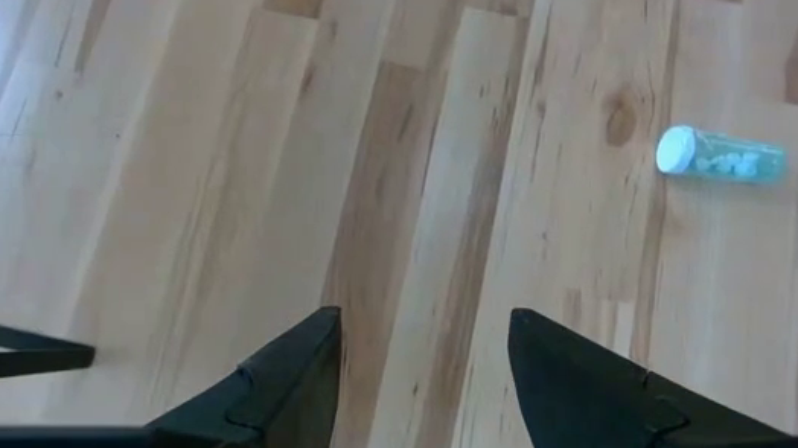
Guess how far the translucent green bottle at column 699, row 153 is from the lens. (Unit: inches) Approx. 10.8 in.
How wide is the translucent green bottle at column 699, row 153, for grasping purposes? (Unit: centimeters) Approx. 2.4 cm.
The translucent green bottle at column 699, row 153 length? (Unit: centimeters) Approx. 7.9 cm.
